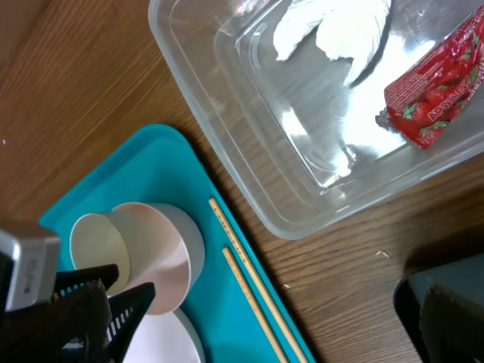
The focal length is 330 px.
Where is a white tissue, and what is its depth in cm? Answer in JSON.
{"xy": [350, 19], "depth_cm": 24.2}
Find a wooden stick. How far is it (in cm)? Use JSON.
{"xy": [236, 242], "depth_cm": 33.2}
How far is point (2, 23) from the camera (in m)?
0.39
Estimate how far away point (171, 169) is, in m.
0.35
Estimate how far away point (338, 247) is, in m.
0.30
